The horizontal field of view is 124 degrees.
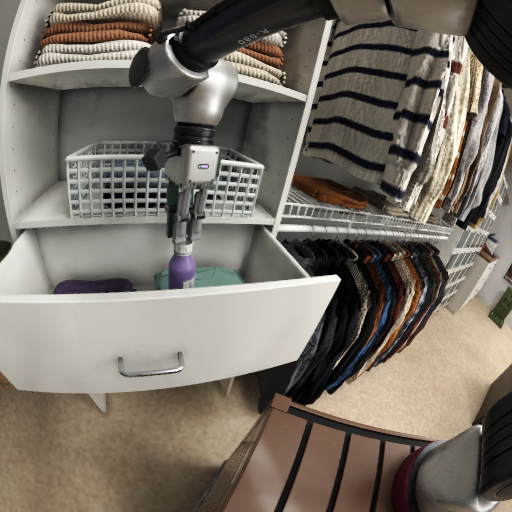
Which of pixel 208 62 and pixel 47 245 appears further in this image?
pixel 47 245

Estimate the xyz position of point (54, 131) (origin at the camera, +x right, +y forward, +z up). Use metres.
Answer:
(-0.601, 0.449, 0.371)

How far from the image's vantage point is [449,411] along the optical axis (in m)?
1.067

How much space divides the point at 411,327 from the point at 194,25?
4.760 ft

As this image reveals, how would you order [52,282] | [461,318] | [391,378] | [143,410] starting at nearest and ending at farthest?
[52,282]
[143,410]
[391,378]
[461,318]

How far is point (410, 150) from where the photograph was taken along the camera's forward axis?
14.49 inches

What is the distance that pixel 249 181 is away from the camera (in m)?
0.507

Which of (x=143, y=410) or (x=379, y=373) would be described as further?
(x=379, y=373)

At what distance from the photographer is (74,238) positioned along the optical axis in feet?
1.474

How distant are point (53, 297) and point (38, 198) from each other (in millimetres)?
435

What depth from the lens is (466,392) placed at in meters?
1.205

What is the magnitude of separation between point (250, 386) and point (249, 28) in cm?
139.8

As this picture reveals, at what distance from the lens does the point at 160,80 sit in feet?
0.640

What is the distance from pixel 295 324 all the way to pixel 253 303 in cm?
12.9

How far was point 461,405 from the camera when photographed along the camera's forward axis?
43.24 inches

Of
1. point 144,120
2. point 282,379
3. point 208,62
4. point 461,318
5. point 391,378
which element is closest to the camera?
point 208,62

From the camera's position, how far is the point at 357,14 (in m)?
0.096

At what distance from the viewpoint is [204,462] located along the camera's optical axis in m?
0.758

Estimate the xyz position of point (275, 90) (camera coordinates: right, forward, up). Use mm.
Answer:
(41, 406, 344)

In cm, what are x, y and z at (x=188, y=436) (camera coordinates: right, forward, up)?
(-31.9, 85.4, -85.3)

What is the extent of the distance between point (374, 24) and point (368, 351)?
120.8 cm

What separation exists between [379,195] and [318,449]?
105.1 cm

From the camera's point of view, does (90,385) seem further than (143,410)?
No
